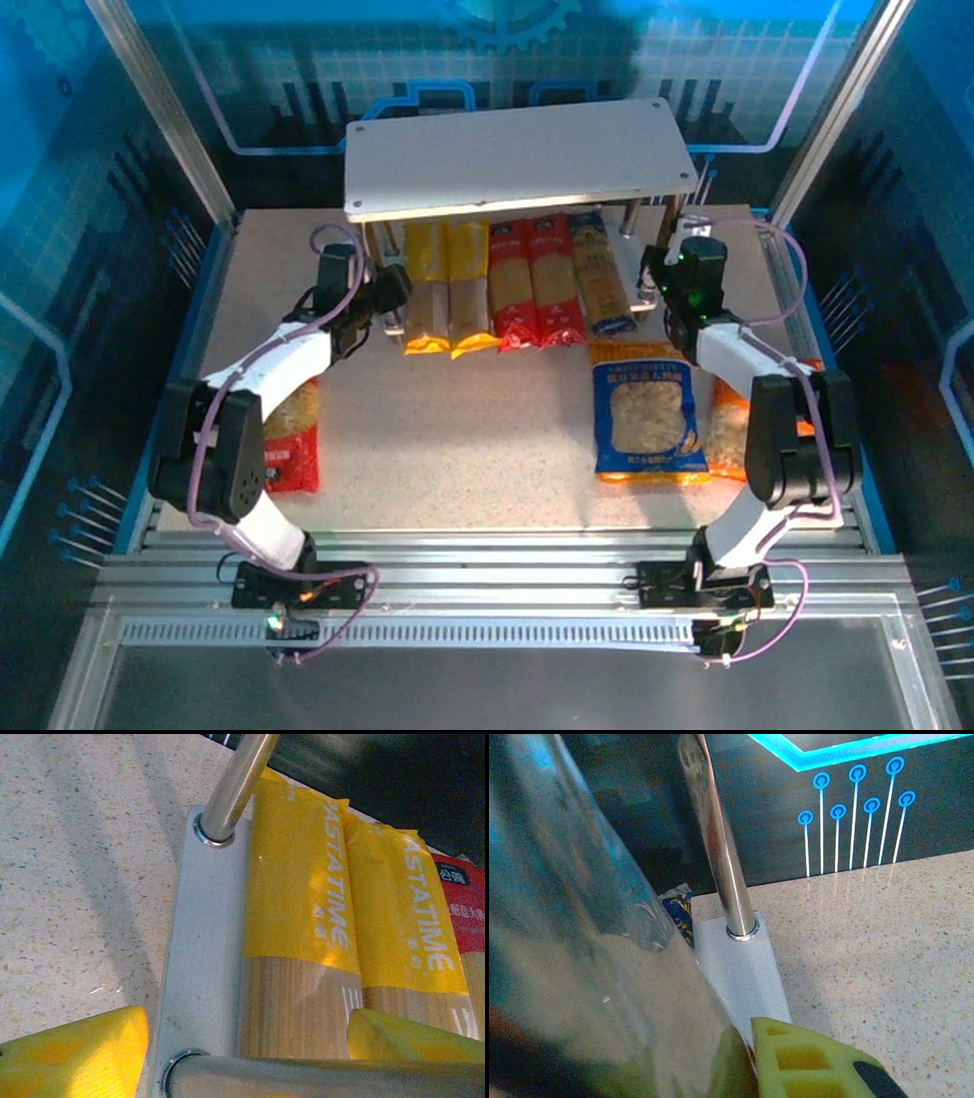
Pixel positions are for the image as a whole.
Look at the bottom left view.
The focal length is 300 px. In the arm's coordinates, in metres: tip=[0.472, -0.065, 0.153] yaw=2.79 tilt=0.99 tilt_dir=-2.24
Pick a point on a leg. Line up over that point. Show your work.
Leg: at (235, 779)
Where the gripper would land: (187, 1036)
Gap right in the image: about 0.001 m
Gap up in the image: about 0.129 m
Image right, in the arm's axes = (cos(yaw), sin(yaw)) = (cos(2.79), sin(2.79)) = (-0.939, 0.344)
Image up, in the arm's axes = (-sin(yaw), cos(yaw)) = (-0.344, -0.939)
Move = gap right * image right + gap up * image up = 0.001 * (-0.939, 0.344) + 0.129 * (-0.344, -0.939) = (-0.045, -0.121) m
Goal = tip + move = (0.472, -0.065) + (-0.045, -0.121) = (0.427, -0.186) m
Length of the move = sqrt((-0.045)^2 + (-0.121)^2) = 0.129 m
Lined up before the move (within 0.02 m)? 0.129 >= 0.02, so no
